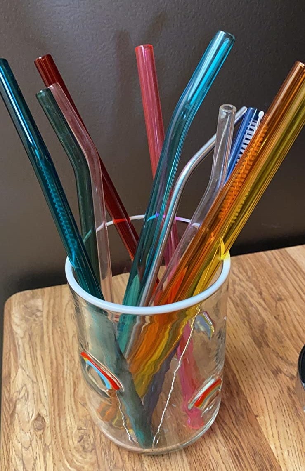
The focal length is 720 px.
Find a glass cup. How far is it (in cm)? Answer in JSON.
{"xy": [145, 381], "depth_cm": 39.5}
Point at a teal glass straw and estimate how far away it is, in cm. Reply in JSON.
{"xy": [171, 163], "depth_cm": 37.1}
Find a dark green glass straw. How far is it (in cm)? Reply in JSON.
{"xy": [78, 173], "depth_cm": 36.6}
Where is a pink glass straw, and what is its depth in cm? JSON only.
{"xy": [153, 121], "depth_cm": 40.3}
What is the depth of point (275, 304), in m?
0.521
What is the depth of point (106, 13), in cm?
46.1
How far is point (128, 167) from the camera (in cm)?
52.6
